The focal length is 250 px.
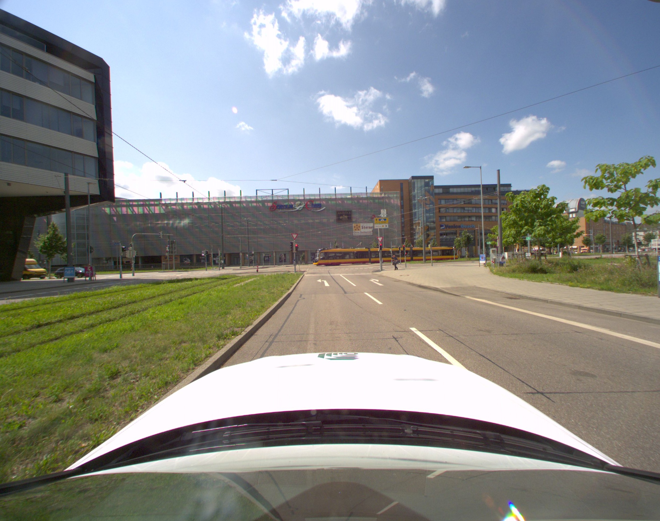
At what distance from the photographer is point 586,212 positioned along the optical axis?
11691 mm

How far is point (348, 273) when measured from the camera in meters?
26.6

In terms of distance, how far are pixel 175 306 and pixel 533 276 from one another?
53.4 ft

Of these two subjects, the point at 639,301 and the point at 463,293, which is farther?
the point at 463,293

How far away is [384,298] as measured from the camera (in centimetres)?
947

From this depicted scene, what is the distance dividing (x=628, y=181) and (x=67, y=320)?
20353 millimetres

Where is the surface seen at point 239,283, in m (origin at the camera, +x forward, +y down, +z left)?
(16.20, 1.55, 6.26)

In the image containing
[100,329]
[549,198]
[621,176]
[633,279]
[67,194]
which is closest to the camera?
[100,329]

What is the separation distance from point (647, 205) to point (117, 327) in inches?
741

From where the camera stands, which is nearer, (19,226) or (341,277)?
(341,277)

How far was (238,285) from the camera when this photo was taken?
1506 cm

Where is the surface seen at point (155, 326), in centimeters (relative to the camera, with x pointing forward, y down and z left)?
(524, 140, 380)

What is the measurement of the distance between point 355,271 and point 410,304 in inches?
827

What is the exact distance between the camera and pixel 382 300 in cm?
900

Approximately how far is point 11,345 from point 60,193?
93.8 feet

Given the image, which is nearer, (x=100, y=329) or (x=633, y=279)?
(x=100, y=329)

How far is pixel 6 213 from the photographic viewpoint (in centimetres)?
2424

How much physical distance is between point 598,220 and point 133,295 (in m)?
20.6

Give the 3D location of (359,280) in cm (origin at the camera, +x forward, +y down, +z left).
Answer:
(1759, 151, -174)

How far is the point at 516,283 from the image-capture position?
11.8 m

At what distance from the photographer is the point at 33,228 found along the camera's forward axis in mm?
25065

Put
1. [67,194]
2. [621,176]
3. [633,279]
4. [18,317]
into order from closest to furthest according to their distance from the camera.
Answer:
[18,317]
[633,279]
[621,176]
[67,194]

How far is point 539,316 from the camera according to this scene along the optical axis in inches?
246
